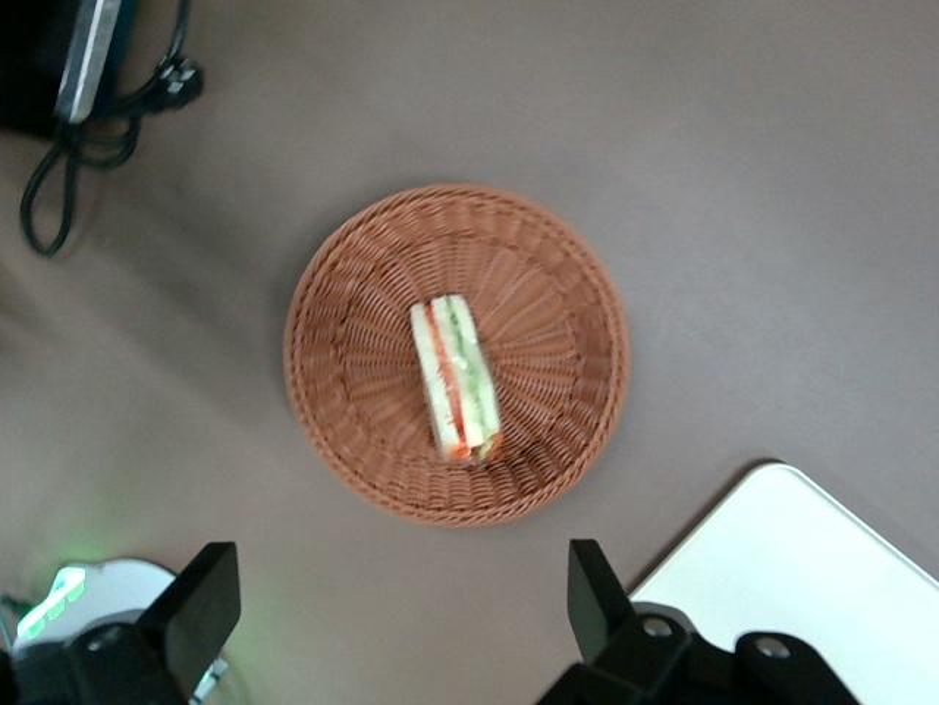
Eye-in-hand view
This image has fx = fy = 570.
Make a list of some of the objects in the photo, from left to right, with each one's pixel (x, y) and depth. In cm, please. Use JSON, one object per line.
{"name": "sandwich", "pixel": [458, 382], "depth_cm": 43.8}
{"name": "brown wicker basket", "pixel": [550, 317], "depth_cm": 50.9}
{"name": "white device", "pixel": [778, 552], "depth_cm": 55.4}

